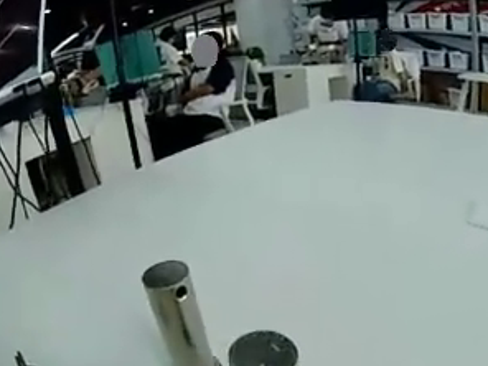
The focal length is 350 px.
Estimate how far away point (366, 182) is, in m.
0.36
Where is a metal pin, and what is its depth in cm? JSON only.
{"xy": [165, 281], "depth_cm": 13.0}
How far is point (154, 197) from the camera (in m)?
0.39
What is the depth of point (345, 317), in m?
0.19
